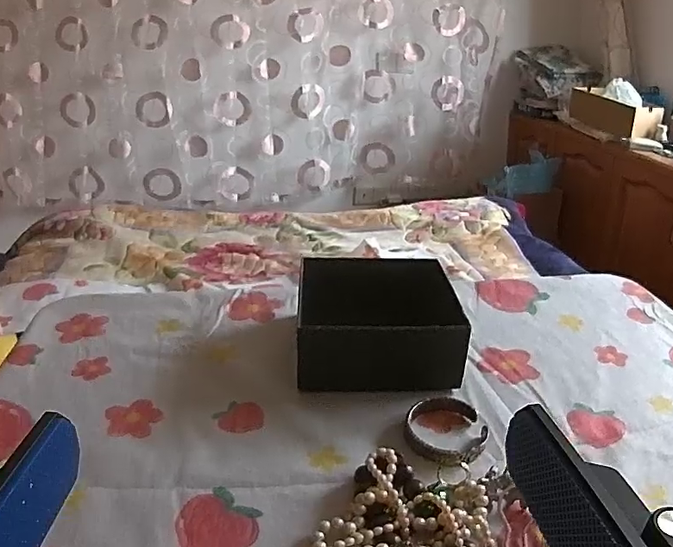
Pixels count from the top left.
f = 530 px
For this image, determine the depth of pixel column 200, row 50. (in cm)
198.1 cm

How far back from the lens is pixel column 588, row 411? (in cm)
37.8 cm

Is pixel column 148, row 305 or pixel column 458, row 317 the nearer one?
pixel column 458, row 317

